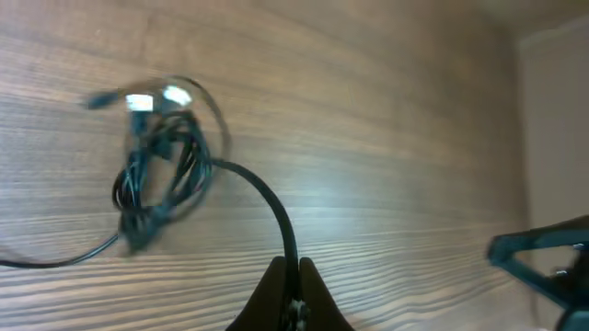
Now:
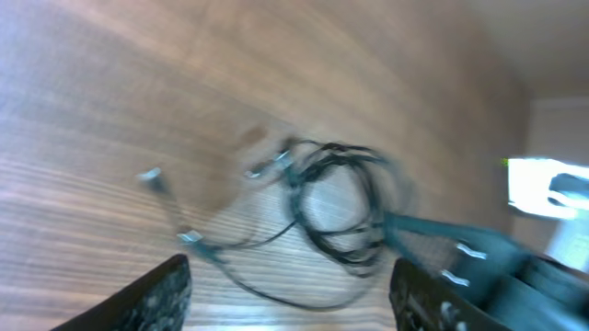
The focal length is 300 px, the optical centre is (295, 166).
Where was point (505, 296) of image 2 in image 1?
moved
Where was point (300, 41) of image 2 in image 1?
[256, 50]
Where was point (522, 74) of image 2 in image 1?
[499, 19]
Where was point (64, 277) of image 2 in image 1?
out of view
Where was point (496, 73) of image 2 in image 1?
[472, 25]
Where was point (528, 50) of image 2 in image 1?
out of view
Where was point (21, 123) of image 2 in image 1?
out of view
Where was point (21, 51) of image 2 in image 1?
out of view
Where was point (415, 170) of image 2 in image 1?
[411, 148]
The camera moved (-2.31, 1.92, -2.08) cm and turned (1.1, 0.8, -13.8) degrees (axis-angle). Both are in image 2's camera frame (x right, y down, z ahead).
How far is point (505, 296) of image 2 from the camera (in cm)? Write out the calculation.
In image 1: it moved, so can't triangulate
Estimated depth ≈ 17.5 cm
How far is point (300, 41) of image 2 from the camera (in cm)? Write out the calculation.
In image 1: (256, 50)
Lens distortion: small
Without the rotation = (256, 50) rotated by (-1.1, -0.8, 13.8) degrees = (280, 50)
Shift in x = 280 − 300 = -20 px
Pixels from centre = 280 − 295 = -15 px
Depth = (focal length × move right − pixels from centre × move ahead) ÷ shift = (300 × (-2.31) − (-15) × (-2.08)) ÷ (-20) = (-693 − 31.2) ÷ (-20) = -724.2 ÷ (-20) = 36.2 cm
